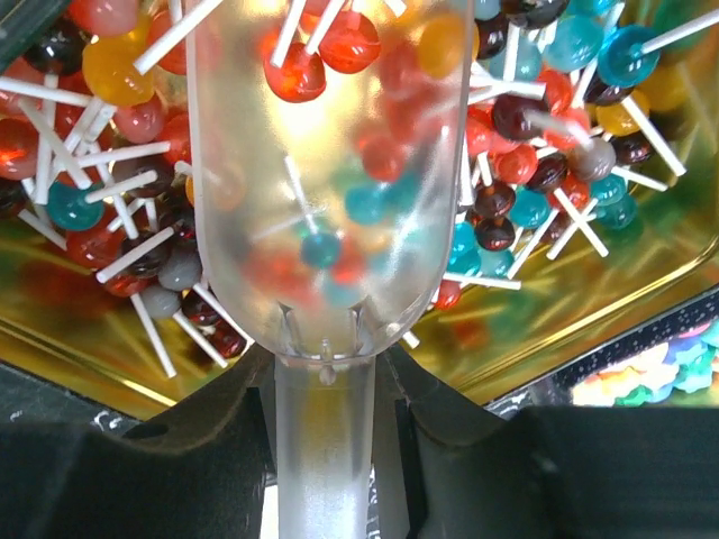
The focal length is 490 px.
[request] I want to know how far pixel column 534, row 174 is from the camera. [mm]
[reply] 159 mm.
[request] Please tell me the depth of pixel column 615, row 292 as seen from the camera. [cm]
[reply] 17.8 cm.
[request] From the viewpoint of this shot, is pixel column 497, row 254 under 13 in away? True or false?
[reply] True.
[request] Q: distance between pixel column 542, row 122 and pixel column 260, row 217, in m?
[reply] 0.086 m.
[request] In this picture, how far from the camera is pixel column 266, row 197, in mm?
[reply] 116 mm.
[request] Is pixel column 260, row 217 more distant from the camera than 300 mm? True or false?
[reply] False.
